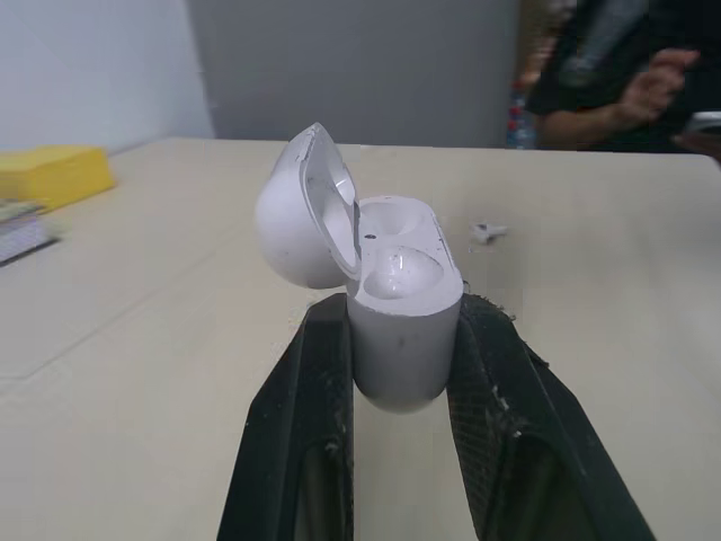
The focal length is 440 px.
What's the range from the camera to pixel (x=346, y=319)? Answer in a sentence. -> That's 7.9 cm.
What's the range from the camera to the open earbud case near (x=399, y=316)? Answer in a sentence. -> That's 7.1 cm.
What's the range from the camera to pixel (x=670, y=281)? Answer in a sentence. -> That's 27.2 cm.
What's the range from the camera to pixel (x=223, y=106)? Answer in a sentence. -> That's 84.6 cm.
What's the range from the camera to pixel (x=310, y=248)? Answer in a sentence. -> That's 7.2 cm.
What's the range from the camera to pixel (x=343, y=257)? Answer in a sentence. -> That's 7.7 cm.
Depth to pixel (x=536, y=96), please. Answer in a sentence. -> Pixel (x=536, y=96) sits about 87.2 cm away.
